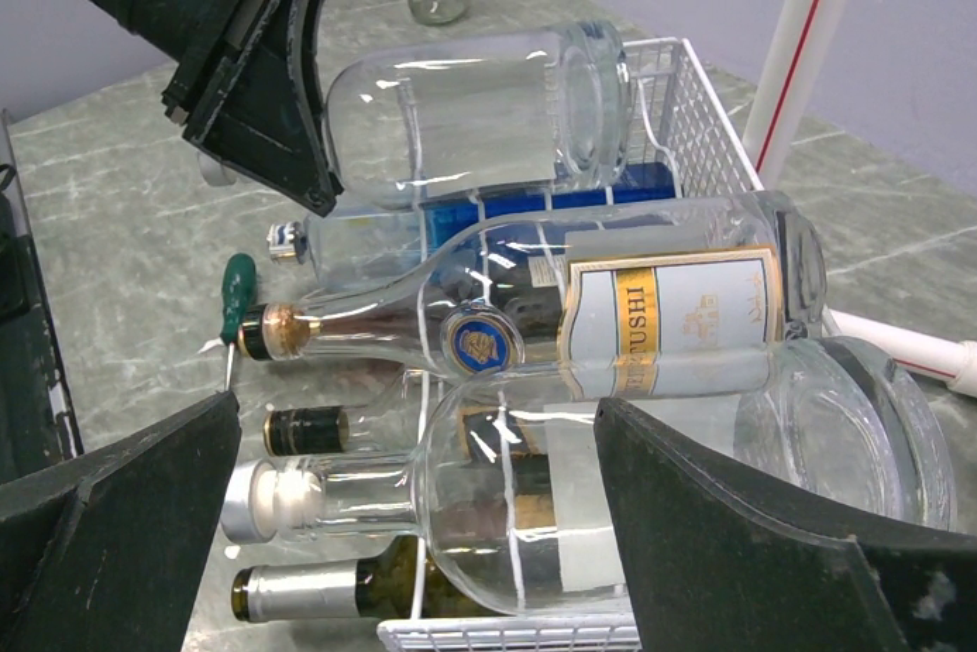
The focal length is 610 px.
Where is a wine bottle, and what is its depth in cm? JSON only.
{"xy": [809, 405], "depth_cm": 20.4}
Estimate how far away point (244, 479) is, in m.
0.235
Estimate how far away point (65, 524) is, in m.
0.083
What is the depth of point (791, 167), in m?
0.545
